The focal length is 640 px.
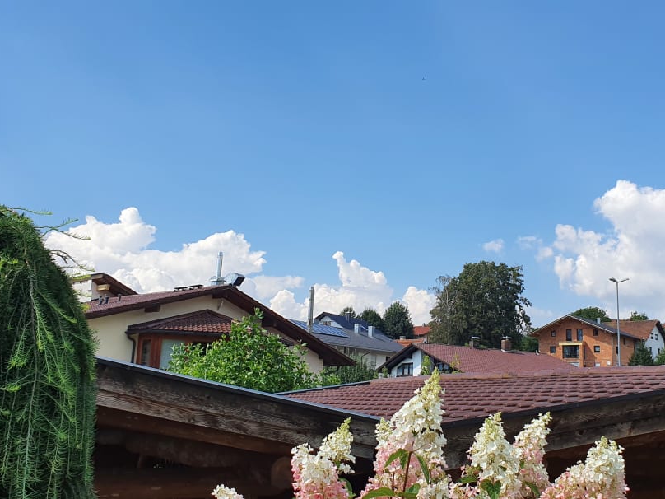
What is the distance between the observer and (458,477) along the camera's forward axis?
3490 millimetres

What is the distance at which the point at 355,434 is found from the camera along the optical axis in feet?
11.0

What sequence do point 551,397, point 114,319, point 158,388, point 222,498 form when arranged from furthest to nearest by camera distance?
point 114,319 > point 551,397 > point 158,388 > point 222,498

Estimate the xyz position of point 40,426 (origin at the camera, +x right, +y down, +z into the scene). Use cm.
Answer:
(-86, 53, 200)

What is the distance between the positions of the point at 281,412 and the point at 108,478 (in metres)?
1.00

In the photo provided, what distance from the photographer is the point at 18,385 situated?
6.49ft

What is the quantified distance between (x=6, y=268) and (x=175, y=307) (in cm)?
2035

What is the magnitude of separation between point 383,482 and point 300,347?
8.56 metres

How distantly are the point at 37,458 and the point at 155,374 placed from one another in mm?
1182

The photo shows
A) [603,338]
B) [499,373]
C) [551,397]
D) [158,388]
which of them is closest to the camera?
[158,388]

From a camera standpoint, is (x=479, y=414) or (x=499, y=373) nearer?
(x=479, y=414)

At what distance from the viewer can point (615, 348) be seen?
55.7m

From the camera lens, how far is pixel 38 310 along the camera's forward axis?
2.07 m

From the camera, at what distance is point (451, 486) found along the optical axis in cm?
165

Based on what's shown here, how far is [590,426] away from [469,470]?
2.27 metres

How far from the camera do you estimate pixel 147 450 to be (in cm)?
354

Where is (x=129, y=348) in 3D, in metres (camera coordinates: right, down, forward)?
(-6.27, 3.11, 20.70)

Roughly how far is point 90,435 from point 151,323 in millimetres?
19199

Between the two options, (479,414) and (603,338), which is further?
(603,338)

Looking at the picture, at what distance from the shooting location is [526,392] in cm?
463

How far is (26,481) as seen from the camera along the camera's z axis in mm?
1943

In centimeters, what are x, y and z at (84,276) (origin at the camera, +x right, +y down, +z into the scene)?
(-85, 9, 230)
